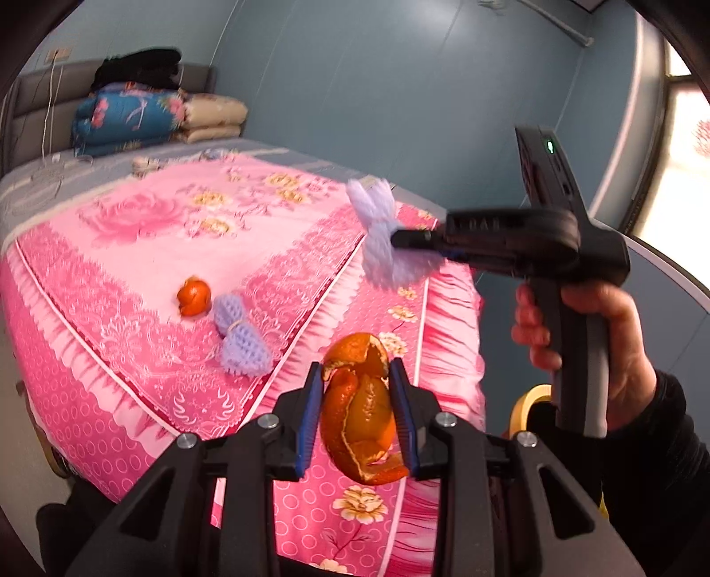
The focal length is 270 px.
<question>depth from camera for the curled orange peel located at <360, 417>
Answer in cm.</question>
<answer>About 11cm</answer>
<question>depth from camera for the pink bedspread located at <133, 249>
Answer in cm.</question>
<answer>About 39cm</answer>
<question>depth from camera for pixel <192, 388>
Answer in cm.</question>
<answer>About 25cm</answer>
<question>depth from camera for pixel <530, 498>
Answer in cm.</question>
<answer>About 4cm</answer>
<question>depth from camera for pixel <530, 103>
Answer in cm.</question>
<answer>About 109cm</answer>
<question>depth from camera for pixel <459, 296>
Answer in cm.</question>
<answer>About 63cm</answer>
